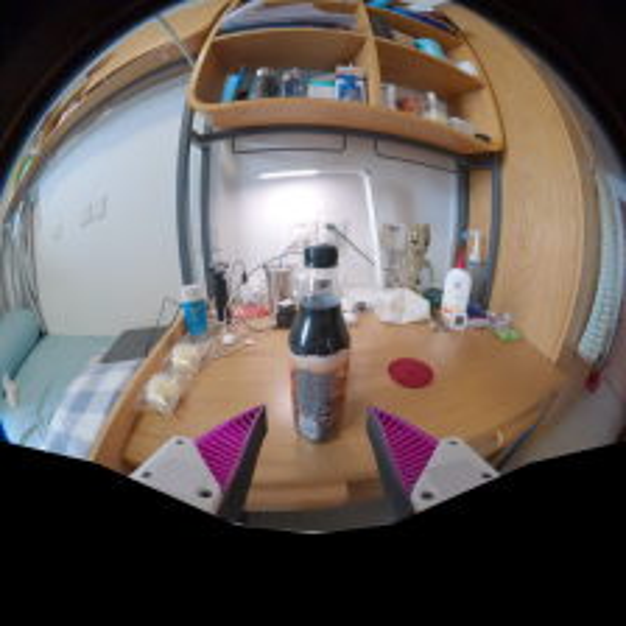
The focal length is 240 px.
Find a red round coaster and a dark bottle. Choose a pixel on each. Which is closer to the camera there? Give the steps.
Red round coaster: at (406, 373), depth: about 41.8 cm
Dark bottle: at (317, 336), depth: about 22.7 cm
Comparison: 22.7 < 41.8
Closer to the camera: dark bottle
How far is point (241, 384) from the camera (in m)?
0.40
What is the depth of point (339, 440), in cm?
29.3
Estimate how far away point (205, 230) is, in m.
0.65
